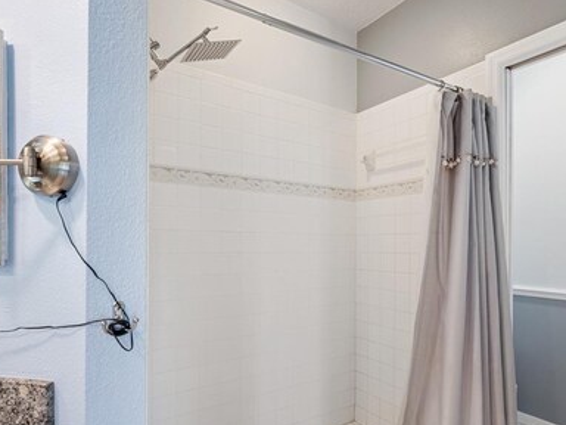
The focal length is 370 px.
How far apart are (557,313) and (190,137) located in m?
2.40

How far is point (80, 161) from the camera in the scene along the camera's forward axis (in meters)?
0.82

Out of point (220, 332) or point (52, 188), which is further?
point (220, 332)

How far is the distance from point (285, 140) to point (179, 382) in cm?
139

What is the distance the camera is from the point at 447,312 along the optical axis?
1.45m

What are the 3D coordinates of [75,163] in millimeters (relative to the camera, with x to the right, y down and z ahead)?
(-425, -98, 811)

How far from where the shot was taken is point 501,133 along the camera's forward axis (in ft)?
5.30

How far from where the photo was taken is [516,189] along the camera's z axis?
8.30 ft

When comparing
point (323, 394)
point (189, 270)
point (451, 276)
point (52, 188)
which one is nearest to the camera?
point (52, 188)

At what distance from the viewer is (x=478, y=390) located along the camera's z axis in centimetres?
137

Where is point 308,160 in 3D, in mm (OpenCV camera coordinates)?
(168, -307, 2249)

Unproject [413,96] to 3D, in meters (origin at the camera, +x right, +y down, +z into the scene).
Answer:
(0.75, -0.65, 2.10)

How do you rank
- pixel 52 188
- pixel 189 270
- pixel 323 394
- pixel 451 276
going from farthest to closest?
pixel 323 394 → pixel 189 270 → pixel 451 276 → pixel 52 188

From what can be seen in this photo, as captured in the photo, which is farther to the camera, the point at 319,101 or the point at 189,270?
the point at 319,101

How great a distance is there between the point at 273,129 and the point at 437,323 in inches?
52.6

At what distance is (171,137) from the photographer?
72.3 inches

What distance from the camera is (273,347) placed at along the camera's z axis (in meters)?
2.04

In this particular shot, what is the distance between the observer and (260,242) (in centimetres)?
205

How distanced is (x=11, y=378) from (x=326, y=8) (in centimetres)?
233

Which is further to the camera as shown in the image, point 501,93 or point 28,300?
point 501,93

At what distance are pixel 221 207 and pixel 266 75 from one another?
2.61ft

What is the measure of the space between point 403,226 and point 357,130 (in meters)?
0.75

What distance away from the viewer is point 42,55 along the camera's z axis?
869mm
